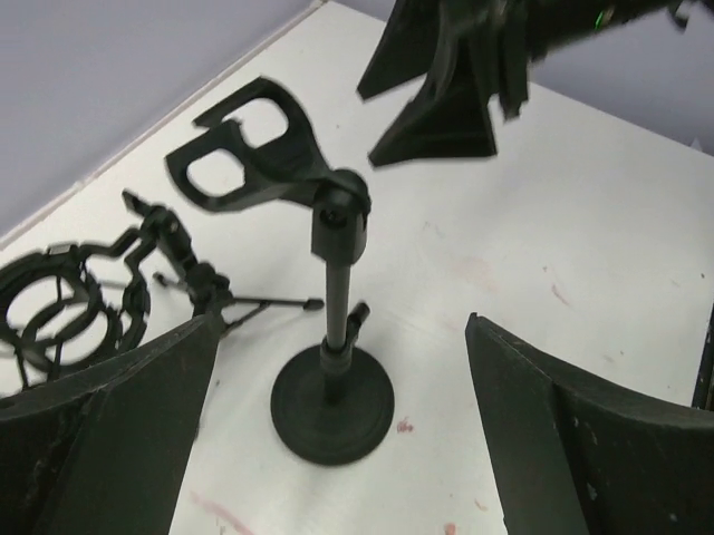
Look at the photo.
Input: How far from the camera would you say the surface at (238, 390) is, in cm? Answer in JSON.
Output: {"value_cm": 41.7}
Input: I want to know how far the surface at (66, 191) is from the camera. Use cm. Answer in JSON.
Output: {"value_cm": 53.0}
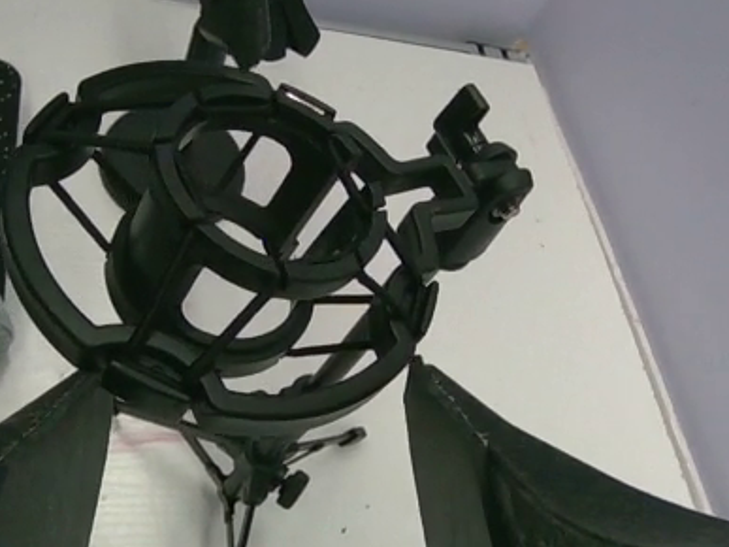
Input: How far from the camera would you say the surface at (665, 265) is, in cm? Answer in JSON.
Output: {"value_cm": 65.6}
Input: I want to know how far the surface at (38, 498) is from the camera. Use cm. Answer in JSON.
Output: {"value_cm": 10.2}
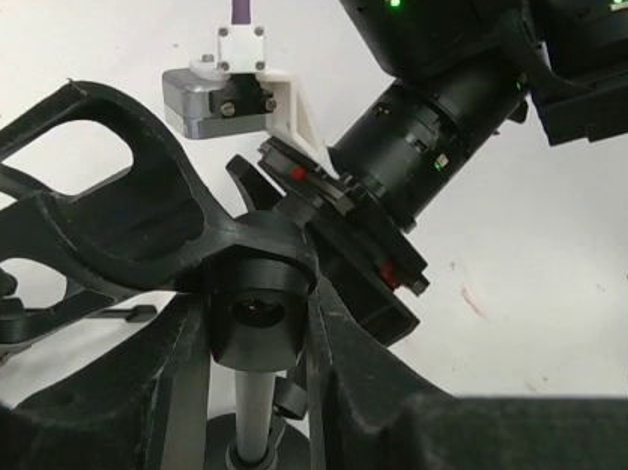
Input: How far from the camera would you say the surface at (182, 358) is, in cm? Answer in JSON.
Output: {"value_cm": 9.3}
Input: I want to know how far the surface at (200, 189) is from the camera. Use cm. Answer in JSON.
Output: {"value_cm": 11.3}
